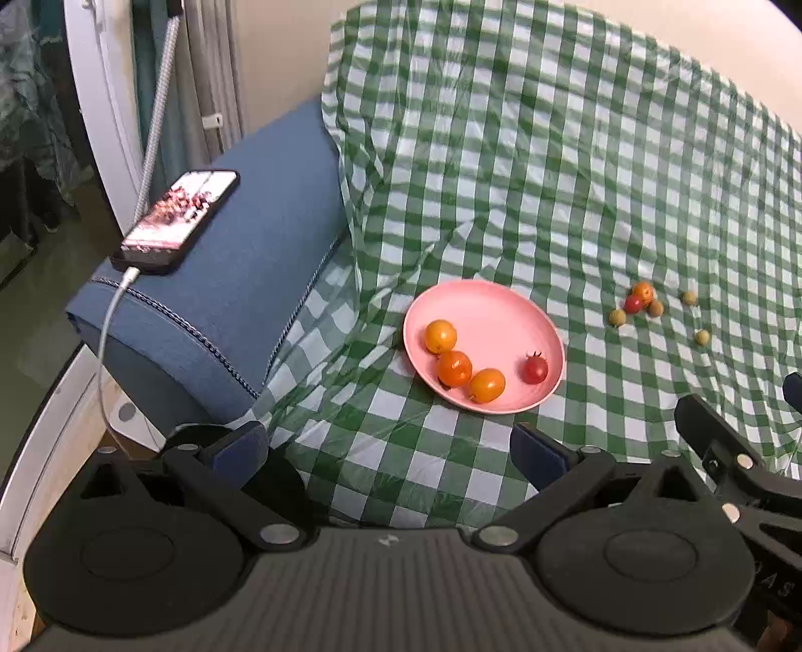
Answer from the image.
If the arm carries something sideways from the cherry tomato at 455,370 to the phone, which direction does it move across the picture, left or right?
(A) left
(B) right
A

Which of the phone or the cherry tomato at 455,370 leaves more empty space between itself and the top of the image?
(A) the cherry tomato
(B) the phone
A

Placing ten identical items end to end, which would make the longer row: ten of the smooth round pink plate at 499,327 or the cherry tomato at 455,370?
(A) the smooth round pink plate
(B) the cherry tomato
A

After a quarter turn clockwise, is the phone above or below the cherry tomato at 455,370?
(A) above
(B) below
A

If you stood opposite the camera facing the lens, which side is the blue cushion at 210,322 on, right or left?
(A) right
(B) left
A

